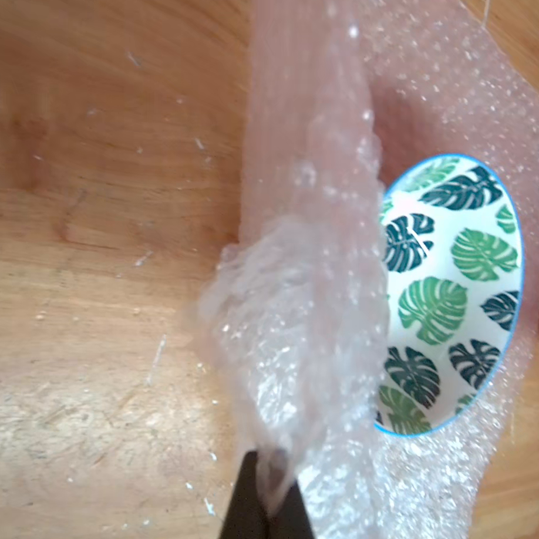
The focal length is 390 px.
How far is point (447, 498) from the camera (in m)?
0.305
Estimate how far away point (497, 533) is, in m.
0.359
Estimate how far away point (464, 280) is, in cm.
22.6
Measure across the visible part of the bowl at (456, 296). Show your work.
Actual size ≈ 13.1 cm
Edges: (448, 422), (454, 154)
Size in the image = sqrt((454 - 448)^2 + (422 - 154)^2) = 268 px
